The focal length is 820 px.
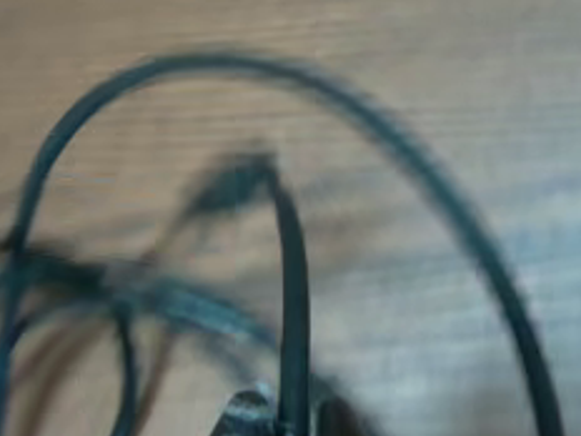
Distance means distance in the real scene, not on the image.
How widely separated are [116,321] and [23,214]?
0.167 ft

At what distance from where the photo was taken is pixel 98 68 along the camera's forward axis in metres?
0.274

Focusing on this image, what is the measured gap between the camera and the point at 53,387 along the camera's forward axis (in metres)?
0.248

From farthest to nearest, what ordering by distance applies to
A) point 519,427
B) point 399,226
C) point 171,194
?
point 171,194
point 399,226
point 519,427

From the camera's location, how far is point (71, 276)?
25.6 cm

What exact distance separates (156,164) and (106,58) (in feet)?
0.148

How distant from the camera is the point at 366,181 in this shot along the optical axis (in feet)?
0.781

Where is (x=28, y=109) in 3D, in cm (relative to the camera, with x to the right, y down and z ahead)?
(-9.0, -3.8, 27.8)

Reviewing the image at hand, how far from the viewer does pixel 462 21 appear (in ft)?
0.797

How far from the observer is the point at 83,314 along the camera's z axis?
9.91 inches

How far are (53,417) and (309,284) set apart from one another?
85 millimetres

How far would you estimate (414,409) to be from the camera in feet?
0.717

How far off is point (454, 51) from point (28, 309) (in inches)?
6.03

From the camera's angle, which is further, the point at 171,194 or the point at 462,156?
the point at 171,194

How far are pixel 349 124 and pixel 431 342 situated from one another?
6.9cm

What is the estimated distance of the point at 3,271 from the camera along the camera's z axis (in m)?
0.263

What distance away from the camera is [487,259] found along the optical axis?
22.3 cm

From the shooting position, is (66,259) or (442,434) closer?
(442,434)

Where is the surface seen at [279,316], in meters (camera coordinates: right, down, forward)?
(-0.003, 0.027, 0.234)

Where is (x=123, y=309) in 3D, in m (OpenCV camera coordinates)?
(-0.050, 0.027, 0.249)

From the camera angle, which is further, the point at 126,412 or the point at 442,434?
the point at 126,412

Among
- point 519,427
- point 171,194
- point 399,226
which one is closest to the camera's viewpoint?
point 519,427

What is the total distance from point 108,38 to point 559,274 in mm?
166
